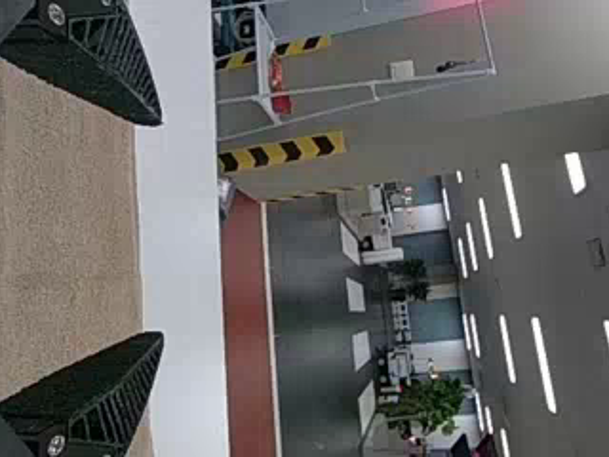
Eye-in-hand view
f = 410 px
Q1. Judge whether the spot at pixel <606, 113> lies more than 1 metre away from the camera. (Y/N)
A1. Y.

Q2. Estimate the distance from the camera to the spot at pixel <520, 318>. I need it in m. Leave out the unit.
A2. 6.55

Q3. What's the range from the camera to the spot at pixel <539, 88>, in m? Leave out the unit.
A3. 1.99

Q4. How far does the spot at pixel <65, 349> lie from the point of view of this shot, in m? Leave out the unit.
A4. 0.33

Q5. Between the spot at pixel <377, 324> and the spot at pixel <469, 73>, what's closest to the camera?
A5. spot at pixel <469, 73>

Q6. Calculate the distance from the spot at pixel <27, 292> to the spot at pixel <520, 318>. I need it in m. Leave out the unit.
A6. 7.41

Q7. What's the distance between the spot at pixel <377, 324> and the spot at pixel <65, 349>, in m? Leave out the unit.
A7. 10.12

